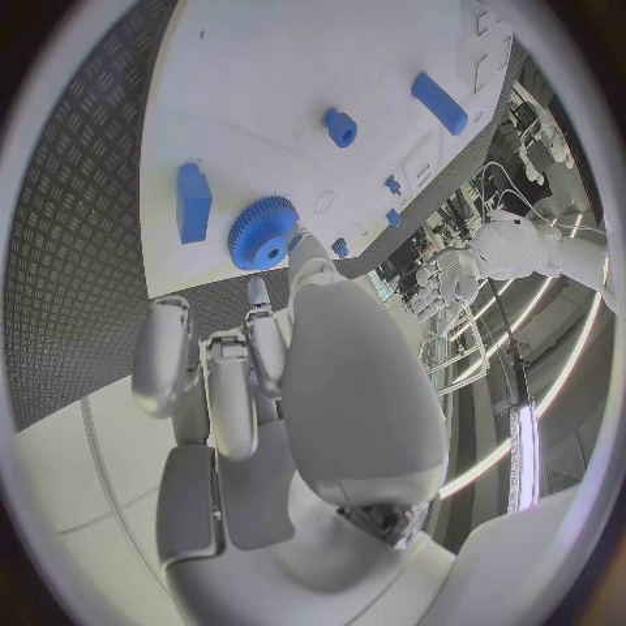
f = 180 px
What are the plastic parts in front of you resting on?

A white board

Determine the distance from the small blue block at pixel column 193, row 201 to the gear at pixel column 266, row 234.

63 millimetres

The gear at pixel column 266, row 234 — depth?

115 millimetres

What's the range from the camera to the small blue block at pixel column 193, row 201?

55 millimetres

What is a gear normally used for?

A gear is normally used to pass turning motion from one part of a machine to another.

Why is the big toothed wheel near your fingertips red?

It isn't red; the big toothed wheel near my fingertips is blue.

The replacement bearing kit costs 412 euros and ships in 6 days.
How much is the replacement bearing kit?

The replacement bearing kit costs 412 euros.

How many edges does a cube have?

A cube has 12 edges.

